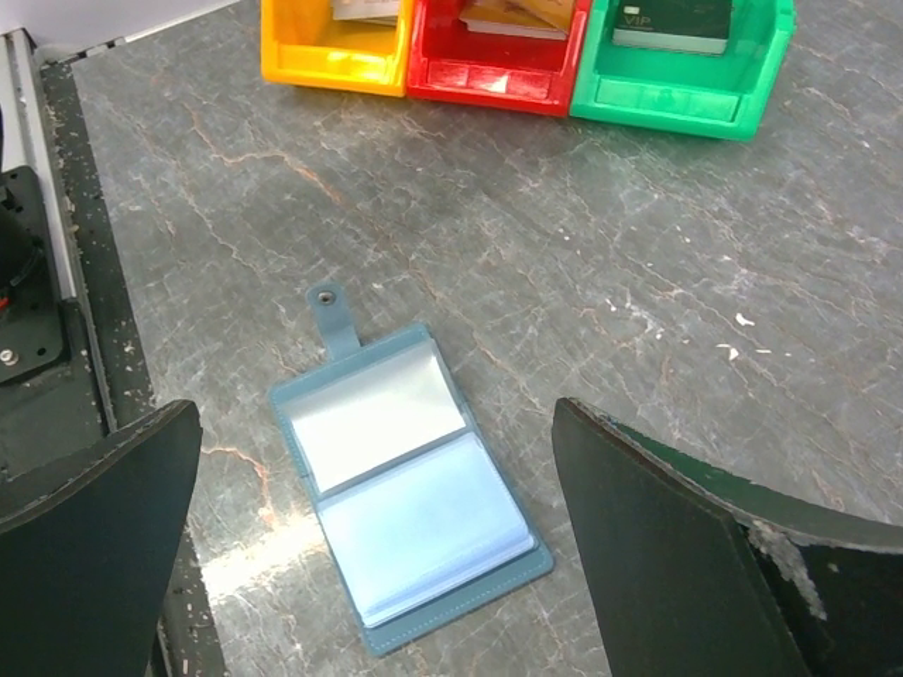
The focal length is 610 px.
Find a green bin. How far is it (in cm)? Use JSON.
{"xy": [644, 88], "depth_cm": 40.7}
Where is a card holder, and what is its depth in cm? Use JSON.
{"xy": [435, 543], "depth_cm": 31.3}
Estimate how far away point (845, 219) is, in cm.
39.2
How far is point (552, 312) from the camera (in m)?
0.39
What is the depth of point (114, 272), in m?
0.45
